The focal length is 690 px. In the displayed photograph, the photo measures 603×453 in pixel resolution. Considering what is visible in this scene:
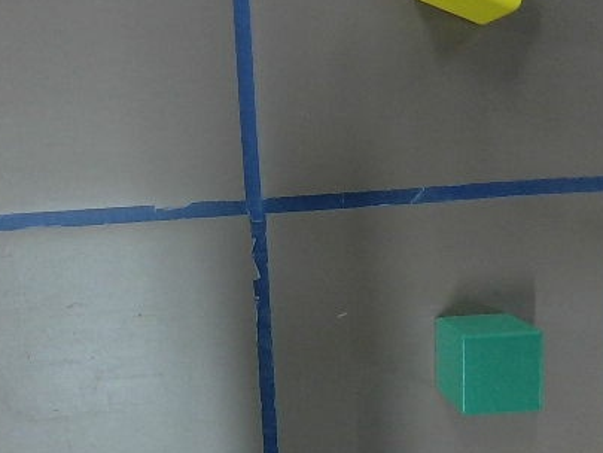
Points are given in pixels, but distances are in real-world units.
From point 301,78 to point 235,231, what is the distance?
102mm

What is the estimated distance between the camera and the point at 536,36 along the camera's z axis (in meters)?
0.443

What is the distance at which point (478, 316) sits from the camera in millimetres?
451

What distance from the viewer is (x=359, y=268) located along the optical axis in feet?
1.460

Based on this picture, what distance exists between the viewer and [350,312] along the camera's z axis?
17.61 inches

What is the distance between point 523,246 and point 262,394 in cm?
19.4

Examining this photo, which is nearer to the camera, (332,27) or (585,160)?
(332,27)

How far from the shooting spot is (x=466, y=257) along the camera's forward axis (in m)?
0.453

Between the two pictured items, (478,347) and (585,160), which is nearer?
(478,347)

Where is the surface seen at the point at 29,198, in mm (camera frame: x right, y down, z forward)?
(-167, -17, 414)

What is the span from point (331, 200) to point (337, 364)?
0.352ft

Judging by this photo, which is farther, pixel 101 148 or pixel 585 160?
pixel 585 160

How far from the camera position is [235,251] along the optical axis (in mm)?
434

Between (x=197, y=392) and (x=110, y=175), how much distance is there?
0.150m

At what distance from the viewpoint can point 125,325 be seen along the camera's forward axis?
1.409 ft

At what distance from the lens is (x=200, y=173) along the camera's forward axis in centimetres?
42.6

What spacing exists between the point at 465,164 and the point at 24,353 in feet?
0.998

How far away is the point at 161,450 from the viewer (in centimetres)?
44.2

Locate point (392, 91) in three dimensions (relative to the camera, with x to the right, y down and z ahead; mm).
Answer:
(55, -83, 435)

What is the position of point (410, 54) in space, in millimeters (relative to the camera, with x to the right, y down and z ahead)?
(66, -105, 434)
